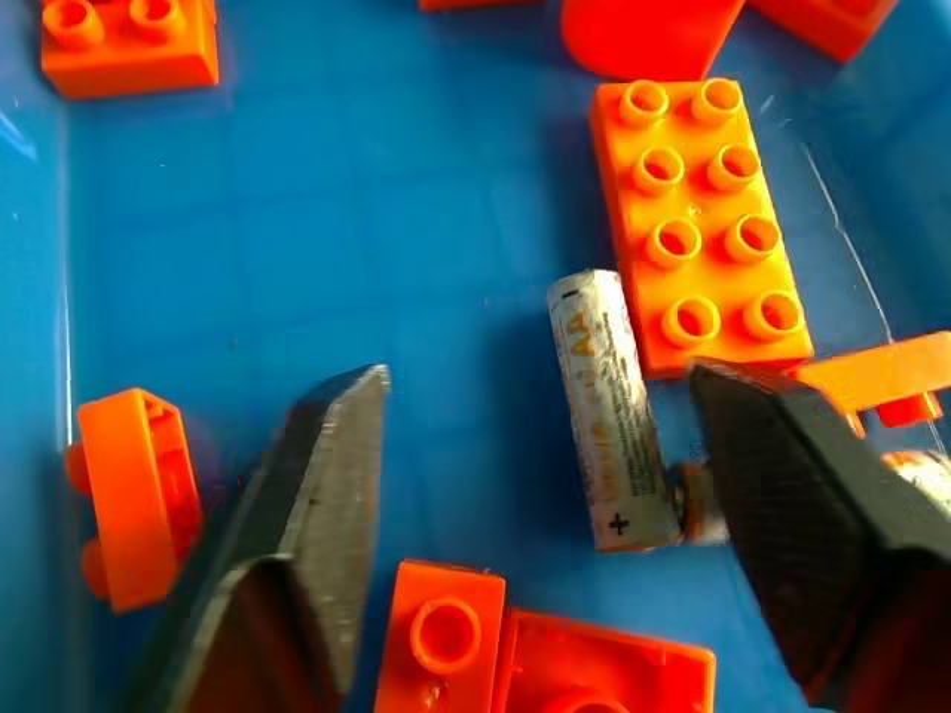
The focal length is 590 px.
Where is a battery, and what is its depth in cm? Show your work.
Pixel: (629, 498)
Opposite edges: (582, 273), (640, 548)
Span in pixels = √((640 - 582)² + (548 - 273)²) = 281 px
Actual span ≈ 4.7 cm
Distance = focal length × actual span / span in pixels = 590 × 4.7 / 281 = 9.9 cm
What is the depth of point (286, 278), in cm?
11.3
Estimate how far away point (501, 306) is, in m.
0.116
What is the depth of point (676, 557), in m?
0.103
